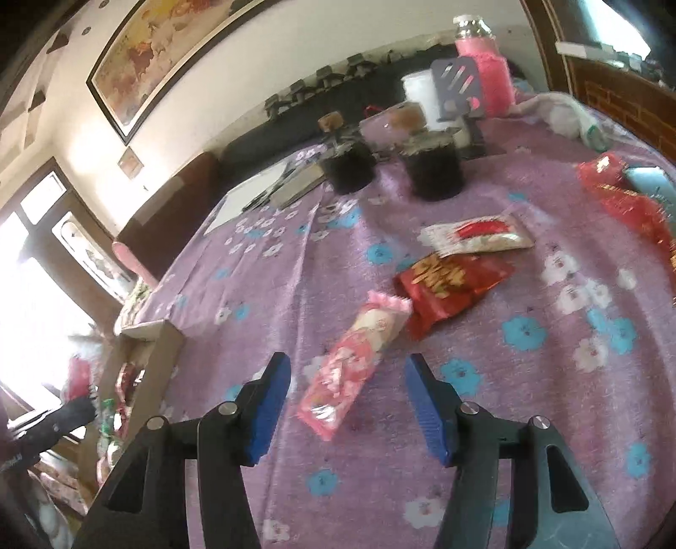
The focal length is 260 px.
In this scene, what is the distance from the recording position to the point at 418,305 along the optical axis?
0.151 m

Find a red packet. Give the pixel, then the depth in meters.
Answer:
(452,278), 0.148 meters

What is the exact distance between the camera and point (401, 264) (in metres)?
0.190

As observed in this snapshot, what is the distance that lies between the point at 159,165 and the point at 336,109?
166.2 centimetres

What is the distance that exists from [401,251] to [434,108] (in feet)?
0.629

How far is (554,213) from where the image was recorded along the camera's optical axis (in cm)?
14.7

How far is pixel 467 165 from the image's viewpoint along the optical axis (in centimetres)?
23.3

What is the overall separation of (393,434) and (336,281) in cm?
12.7

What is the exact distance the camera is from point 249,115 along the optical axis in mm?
1336

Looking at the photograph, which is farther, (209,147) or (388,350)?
(209,147)

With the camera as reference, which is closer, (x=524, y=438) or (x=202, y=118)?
(x=524, y=438)

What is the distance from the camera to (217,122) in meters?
1.375

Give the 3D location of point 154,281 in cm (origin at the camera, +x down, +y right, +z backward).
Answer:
(-4.9, -104.3, -114.9)

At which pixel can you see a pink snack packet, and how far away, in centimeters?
(350, 367), 13.3 centimeters

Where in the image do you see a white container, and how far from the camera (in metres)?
(420,93), 0.235 metres

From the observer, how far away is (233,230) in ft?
1.383

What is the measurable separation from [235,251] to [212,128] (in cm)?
170.7

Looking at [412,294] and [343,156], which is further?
[343,156]

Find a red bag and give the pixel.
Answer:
(625, 198)

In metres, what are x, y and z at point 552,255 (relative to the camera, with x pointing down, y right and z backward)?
(-0.023, 0.132, -0.125)

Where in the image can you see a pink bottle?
[484, 68]

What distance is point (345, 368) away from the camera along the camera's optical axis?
0.438 feet
